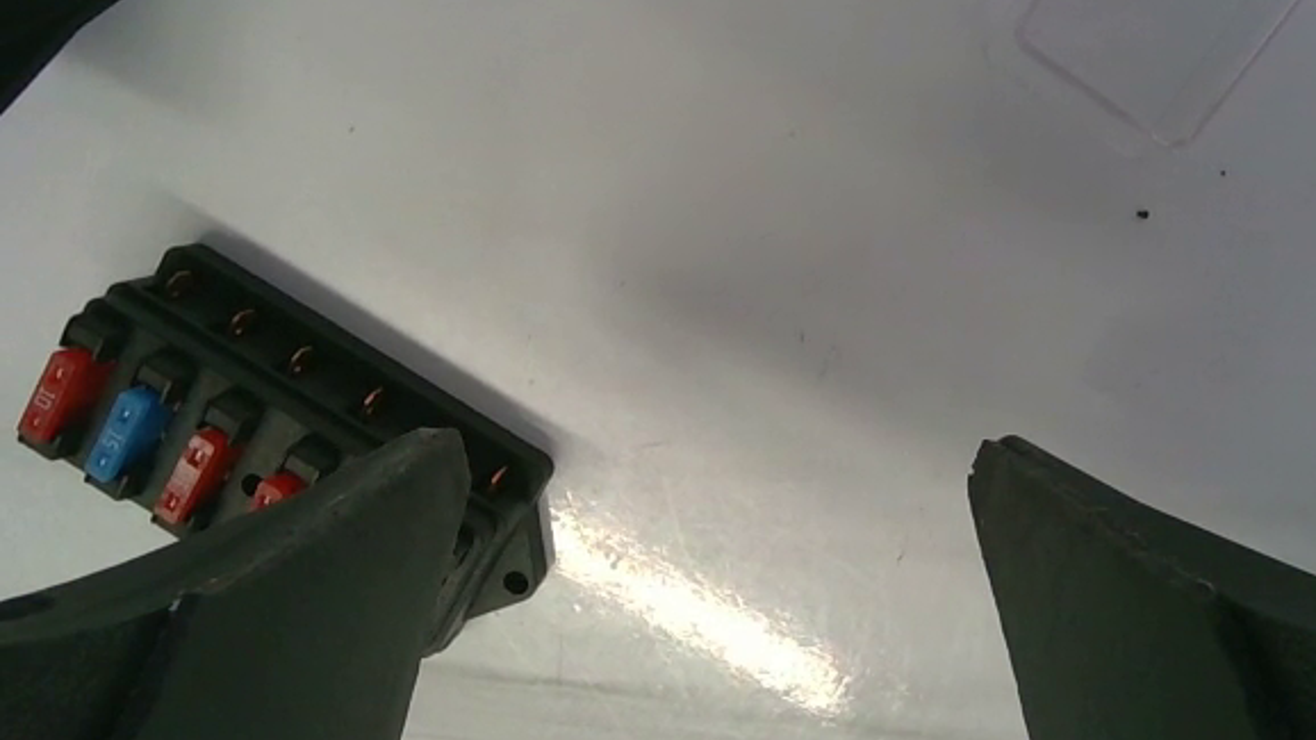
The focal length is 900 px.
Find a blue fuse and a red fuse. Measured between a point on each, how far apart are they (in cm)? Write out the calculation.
Blue fuse: at (140, 417), depth ≈ 16.4 cm
Red fuse: at (69, 390), depth ≈ 16.6 cm
Gap in the image plane ≈ 1.5 cm
Depth gap = 16.6 - 16.4 = 0.2 cm
Distance = √(gap in the image plane² + depth gap²) = √(1.5² + 0.2²) = 1.5 cm
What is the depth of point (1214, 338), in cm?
17.9
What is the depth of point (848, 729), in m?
0.203
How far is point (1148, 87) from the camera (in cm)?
17.1
